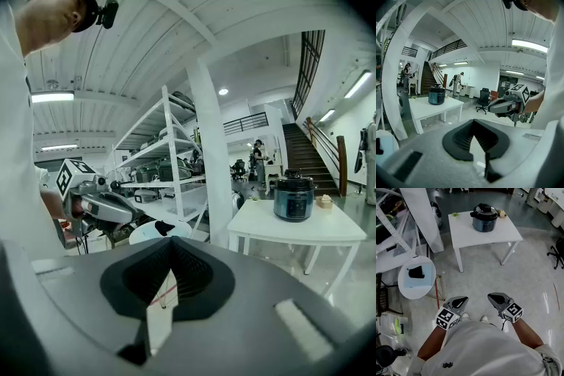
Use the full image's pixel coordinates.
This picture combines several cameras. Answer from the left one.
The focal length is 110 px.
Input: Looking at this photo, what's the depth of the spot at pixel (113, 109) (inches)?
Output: It's roughly 79 in from the lens.
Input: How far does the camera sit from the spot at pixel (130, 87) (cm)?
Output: Close to 147 cm.
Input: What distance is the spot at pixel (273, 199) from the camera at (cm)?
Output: 234 cm.
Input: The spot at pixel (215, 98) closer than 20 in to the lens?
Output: No.
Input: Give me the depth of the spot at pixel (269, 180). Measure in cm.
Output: Estimated at 264 cm.
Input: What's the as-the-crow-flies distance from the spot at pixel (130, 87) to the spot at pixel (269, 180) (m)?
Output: Best guess: 3.82 m.
